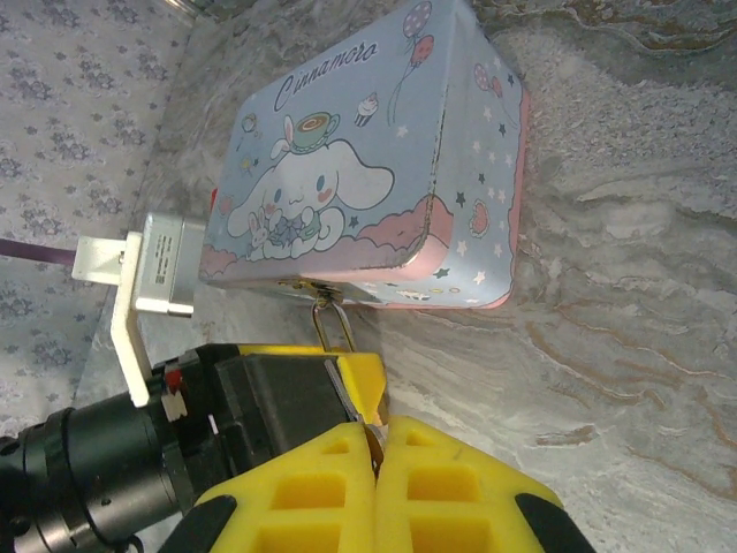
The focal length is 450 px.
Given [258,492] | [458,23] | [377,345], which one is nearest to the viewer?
[258,492]

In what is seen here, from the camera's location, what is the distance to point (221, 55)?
57.7 cm

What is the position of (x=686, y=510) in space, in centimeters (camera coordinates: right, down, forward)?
(10.4, 7.7, 14.7)

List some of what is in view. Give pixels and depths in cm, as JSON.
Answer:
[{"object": "tiny silvery metal key", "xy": [369, 433], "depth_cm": 8.5}]

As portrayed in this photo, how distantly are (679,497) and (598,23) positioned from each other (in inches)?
8.32

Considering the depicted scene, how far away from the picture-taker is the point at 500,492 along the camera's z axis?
2.50 inches

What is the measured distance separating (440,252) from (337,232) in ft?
0.160

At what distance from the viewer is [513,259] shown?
212 mm

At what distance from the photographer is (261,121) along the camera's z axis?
27.0 cm

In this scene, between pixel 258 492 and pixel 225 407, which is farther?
pixel 225 407

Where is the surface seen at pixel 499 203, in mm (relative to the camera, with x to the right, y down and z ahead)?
(58, -33, 204)

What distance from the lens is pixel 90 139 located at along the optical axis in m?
0.640

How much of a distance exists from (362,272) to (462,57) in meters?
0.097

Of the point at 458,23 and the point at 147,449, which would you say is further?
the point at 458,23

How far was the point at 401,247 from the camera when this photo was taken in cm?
16.5

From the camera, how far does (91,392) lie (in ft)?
1.809

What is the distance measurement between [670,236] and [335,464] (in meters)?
0.164

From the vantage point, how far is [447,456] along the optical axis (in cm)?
7.5
